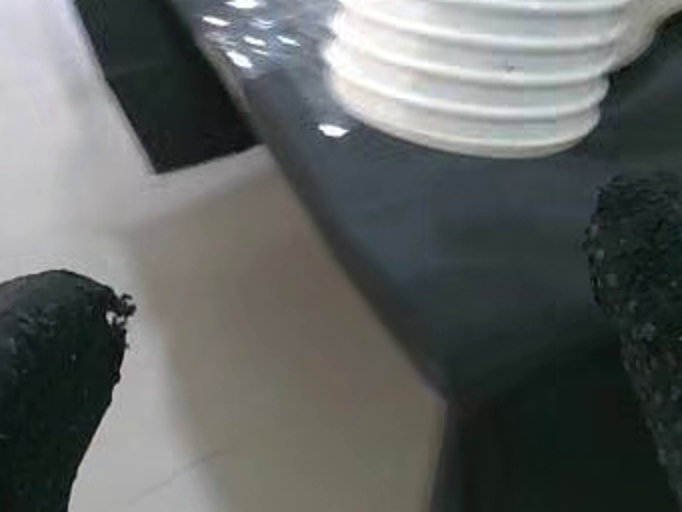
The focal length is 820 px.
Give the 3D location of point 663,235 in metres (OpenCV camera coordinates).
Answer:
(0.034, -0.002, 0.087)

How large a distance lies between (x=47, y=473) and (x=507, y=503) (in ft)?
0.478

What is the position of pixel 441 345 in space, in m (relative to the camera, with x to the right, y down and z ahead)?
(0.023, 0.020, 0.189)

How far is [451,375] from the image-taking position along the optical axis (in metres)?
0.185

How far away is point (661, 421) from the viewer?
85 millimetres

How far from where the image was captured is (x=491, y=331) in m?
0.188

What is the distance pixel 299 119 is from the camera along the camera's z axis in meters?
0.252

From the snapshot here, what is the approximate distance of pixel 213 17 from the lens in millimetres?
318

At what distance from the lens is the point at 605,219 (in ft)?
0.323

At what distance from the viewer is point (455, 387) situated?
0.606ft

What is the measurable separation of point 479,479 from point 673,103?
0.373ft

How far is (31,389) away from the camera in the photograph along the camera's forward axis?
0.076 meters

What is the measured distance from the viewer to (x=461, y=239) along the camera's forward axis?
206mm

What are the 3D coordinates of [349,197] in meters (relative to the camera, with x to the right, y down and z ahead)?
(0.002, -0.016, 0.224)
